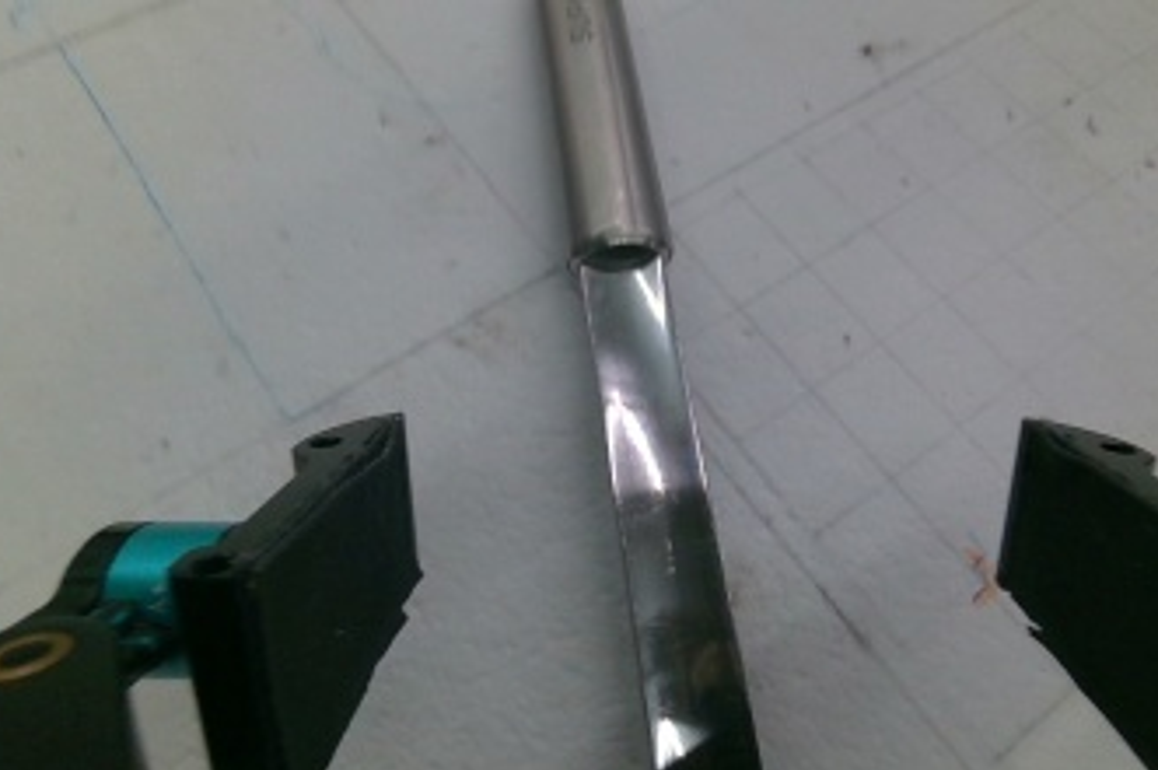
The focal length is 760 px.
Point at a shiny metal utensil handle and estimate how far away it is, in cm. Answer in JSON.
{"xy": [701, 733], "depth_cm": 12.0}
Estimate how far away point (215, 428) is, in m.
0.149
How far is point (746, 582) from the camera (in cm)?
14.1
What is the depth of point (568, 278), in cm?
16.7
